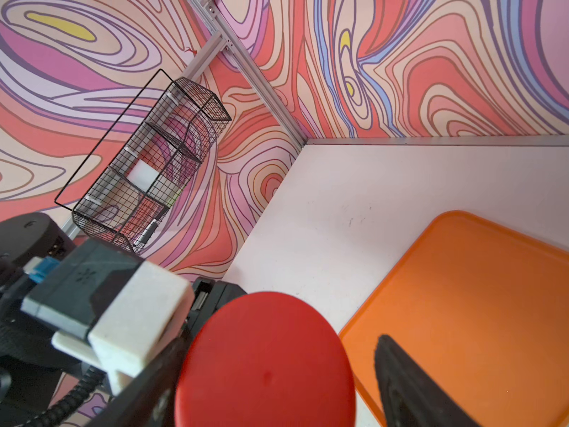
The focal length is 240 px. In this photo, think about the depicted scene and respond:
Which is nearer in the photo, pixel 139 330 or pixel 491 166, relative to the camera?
pixel 139 330

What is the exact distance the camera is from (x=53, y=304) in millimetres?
82

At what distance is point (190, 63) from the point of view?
0.613 meters

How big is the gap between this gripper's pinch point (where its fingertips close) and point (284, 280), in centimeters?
49.0

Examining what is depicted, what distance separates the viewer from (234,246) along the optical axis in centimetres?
81.2

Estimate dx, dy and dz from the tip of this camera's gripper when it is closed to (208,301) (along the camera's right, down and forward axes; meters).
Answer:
(-0.053, 0.007, 0.073)

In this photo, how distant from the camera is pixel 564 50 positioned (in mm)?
322

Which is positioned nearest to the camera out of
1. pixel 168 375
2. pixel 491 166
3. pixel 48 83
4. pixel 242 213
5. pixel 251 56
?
pixel 168 375

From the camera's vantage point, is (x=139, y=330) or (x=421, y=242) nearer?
(x=139, y=330)

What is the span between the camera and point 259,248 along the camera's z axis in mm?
697

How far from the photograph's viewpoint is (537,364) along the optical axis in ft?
0.899

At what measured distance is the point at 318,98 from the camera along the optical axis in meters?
0.673

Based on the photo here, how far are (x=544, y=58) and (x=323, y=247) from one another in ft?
1.466

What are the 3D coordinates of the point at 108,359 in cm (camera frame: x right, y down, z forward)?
(-6.3, 4.9, 8.5)

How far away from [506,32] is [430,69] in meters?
0.108

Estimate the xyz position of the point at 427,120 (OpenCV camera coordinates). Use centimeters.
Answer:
(31.0, -18.9, 52.0)

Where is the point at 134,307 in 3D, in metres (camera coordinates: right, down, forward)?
(-0.055, 0.033, 0.088)

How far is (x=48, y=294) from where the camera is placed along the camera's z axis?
0.274ft

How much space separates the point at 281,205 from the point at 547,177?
21.75 inches

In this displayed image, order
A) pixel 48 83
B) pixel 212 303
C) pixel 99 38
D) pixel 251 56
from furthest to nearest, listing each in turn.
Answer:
pixel 251 56
pixel 99 38
pixel 48 83
pixel 212 303

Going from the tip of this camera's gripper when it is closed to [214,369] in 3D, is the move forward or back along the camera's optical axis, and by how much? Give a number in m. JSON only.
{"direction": "back", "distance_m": 0.017}

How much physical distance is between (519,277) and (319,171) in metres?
0.479

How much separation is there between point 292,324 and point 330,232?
0.486m

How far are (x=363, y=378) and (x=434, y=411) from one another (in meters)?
0.372

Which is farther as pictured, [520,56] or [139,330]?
[520,56]

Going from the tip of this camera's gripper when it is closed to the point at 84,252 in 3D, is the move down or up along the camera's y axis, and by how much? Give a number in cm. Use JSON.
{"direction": "up", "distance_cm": 3.6}

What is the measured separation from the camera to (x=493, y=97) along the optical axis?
0.413m
